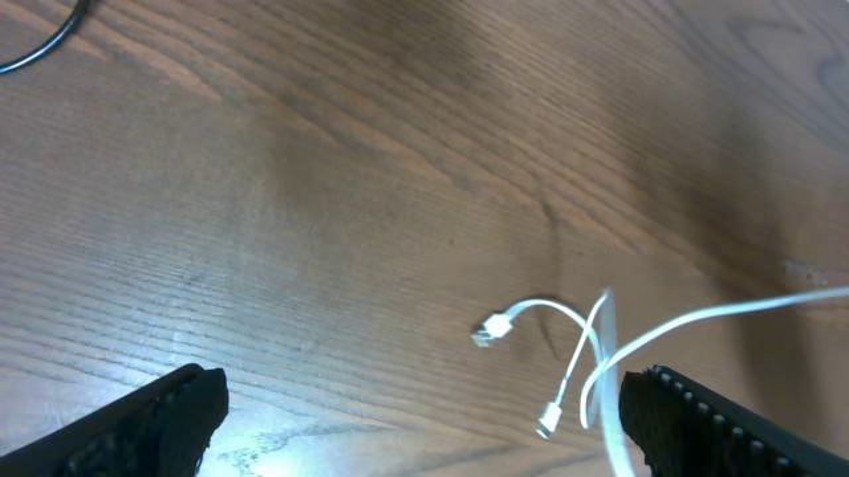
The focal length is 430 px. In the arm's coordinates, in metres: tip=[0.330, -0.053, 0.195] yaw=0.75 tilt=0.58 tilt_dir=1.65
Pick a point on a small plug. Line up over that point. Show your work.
Small plug: at (496, 326)
Where the gripper would land: (310, 284)
Error right in the picture ≈ 0.141 m
Error up in the picture ≈ -0.037 m
Picture right, in the arm's axes = (cos(yaw), sin(yaw)) = (cos(0.75), sin(0.75)) = (0.732, 0.682)
Picture up, in the arm's axes = (-sin(yaw), cos(yaw)) = (-0.682, 0.732)
Move = error right · picture right + error up · picture up = 0.141 · (0.732, 0.682) + (-0.037) · (-0.682, 0.732) = (0.128, 0.069) m
New position = tip + move = (0.330, -0.053) + (0.128, 0.069) = (0.458, 0.016) m
Distance to move = √(0.128² + 0.069²) = 0.145 m
Lined up before the move (within 0.02 m)? 0.145 ≥ 0.02, so no
